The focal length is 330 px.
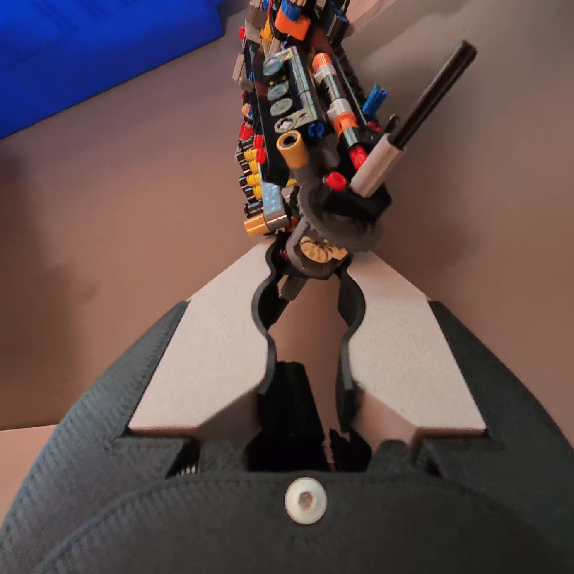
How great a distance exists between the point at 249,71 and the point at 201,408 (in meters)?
0.14

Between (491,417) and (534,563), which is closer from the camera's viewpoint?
(534,563)

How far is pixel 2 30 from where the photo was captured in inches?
8.40

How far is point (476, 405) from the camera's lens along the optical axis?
0.07m

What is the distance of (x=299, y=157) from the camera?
0.335 feet

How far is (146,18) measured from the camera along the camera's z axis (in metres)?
0.22

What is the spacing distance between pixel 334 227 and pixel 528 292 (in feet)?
0.44

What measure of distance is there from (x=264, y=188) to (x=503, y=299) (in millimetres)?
138

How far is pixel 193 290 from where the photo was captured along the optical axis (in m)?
0.23

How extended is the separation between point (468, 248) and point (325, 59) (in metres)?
0.12

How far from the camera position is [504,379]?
2.75 inches

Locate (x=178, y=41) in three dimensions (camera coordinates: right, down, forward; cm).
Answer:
(-7.9, -18.4, 24.4)

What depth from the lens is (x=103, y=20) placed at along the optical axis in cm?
21.8

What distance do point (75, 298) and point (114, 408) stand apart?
0.23 metres

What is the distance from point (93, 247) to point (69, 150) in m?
0.09

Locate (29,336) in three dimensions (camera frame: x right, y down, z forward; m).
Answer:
(-0.192, 0.036, 0.269)

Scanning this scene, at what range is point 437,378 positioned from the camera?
0.233 ft

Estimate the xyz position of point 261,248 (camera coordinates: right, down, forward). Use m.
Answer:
(-0.008, -0.014, 0.119)

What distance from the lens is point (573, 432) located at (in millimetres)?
153
